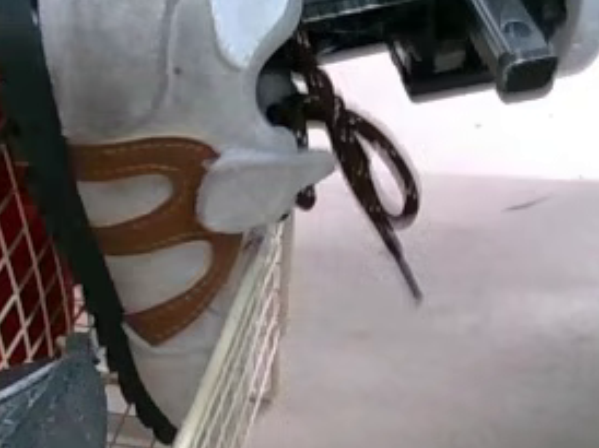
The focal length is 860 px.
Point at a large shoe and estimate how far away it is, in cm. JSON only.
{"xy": [167, 1], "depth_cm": 16.7}
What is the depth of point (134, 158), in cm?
18.2
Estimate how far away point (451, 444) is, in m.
0.323
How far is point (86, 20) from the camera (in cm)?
16.6
